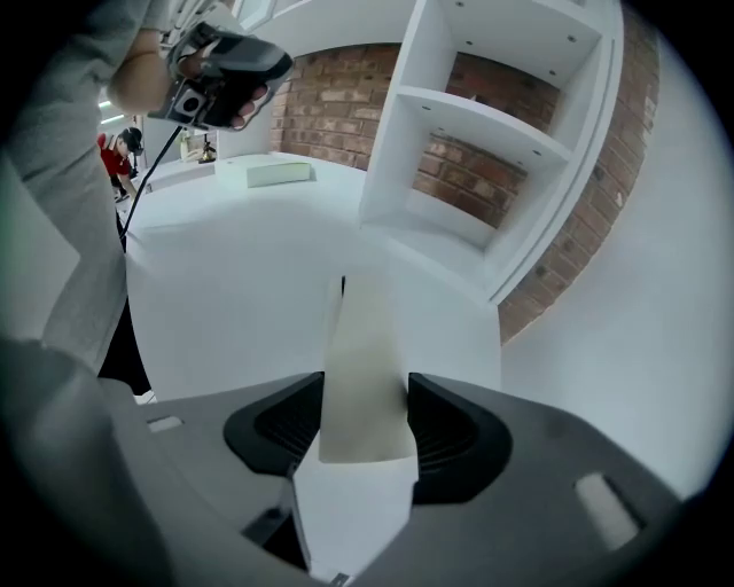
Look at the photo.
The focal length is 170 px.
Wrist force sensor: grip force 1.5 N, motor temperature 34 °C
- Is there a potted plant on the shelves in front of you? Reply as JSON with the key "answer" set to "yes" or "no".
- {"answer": "no"}
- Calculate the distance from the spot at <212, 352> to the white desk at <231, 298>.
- That's roughly 2.5 inches.
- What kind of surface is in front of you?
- It is a smooth white tabletop.
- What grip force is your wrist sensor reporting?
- 1.5 N
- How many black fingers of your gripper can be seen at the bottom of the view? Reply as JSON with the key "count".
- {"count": 2}
